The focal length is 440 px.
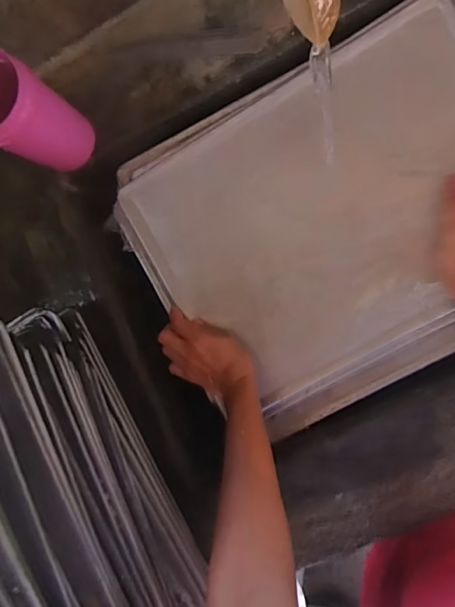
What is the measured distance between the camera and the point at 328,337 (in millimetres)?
525

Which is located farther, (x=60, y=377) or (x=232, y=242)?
(x=232, y=242)

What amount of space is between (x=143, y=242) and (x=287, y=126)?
228mm

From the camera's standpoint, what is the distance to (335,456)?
1.679ft

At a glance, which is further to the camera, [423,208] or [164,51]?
[164,51]

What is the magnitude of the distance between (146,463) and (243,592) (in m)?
0.209

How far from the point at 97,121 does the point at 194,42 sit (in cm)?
15.2

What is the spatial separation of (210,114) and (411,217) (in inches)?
11.08

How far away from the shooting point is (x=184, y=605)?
495 mm

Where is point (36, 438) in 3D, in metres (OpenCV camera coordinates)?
(-0.153, 0.109, 0.384)

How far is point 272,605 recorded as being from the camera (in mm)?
339

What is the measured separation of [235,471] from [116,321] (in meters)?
0.247

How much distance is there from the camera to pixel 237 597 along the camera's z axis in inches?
13.69

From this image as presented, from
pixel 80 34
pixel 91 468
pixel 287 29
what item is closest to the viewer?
pixel 91 468

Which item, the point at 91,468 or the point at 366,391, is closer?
the point at 91,468

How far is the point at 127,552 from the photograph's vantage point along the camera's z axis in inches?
17.27

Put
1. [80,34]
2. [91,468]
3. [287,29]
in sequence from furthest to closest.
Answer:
[80,34] > [287,29] > [91,468]

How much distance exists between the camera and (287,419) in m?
0.542

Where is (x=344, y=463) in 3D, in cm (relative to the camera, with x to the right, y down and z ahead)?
(14.2, 18.5, 50.9)

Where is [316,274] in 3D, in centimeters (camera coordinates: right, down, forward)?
(11.3, -3.8, 52.4)

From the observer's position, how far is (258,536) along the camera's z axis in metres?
0.384

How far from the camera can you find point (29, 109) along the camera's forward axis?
0.452 m

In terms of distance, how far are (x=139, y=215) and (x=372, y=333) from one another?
324 millimetres
